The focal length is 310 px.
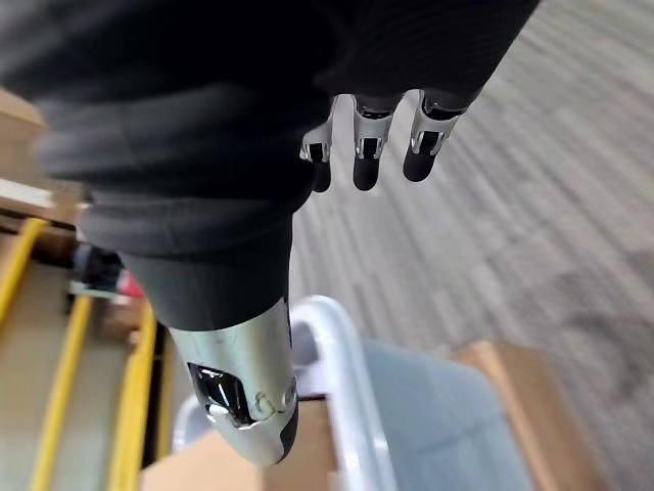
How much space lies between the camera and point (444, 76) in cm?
7.4

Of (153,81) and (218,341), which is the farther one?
(218,341)

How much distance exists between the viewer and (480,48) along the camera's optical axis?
0.07 meters

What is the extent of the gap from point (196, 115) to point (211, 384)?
66mm

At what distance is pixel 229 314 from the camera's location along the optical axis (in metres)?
0.07

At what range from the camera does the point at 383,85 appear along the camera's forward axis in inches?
2.75

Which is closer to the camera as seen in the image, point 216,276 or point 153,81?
point 153,81

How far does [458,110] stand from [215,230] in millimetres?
109

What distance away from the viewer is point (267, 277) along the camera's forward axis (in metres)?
0.07

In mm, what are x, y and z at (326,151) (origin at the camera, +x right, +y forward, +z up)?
(3, 150, 50)

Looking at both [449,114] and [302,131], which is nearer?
[302,131]

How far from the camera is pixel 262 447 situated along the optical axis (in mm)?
98

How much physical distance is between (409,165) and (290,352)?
0.12 metres

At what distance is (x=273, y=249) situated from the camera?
0.227 ft

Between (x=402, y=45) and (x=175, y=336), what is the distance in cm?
8.1

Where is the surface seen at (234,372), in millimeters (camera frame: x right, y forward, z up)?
(-22, 79, -30)

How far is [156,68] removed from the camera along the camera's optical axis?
4.1cm

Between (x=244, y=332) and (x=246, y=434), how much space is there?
1.49 inches

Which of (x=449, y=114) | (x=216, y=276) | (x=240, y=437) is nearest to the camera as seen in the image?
(x=216, y=276)

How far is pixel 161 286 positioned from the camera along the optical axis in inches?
2.54

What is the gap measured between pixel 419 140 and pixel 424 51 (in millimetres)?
90

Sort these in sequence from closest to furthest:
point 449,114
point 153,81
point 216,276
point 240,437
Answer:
point 153,81 < point 216,276 < point 240,437 < point 449,114

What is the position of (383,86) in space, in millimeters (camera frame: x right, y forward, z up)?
(14, 70, 38)
